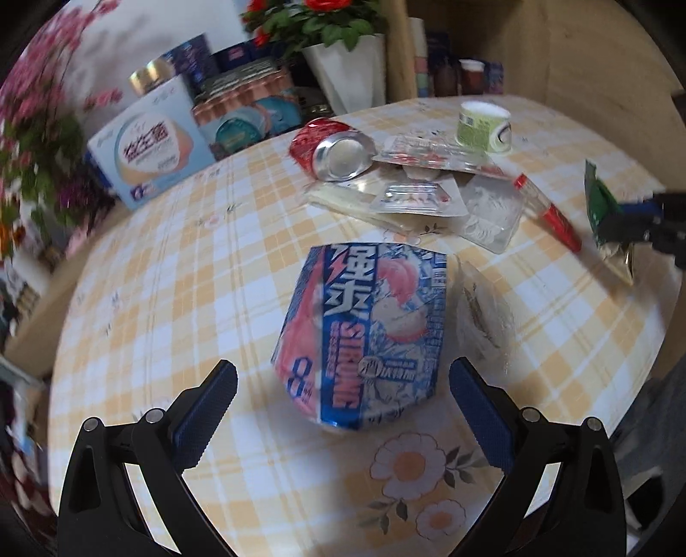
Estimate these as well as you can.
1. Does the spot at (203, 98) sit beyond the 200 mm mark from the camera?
yes
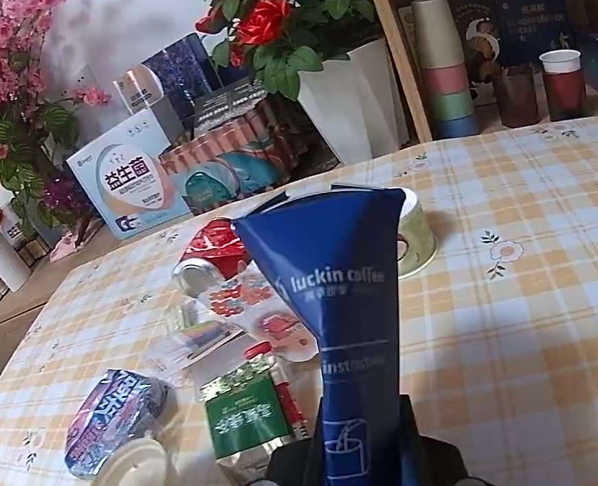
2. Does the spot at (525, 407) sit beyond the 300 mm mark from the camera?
no
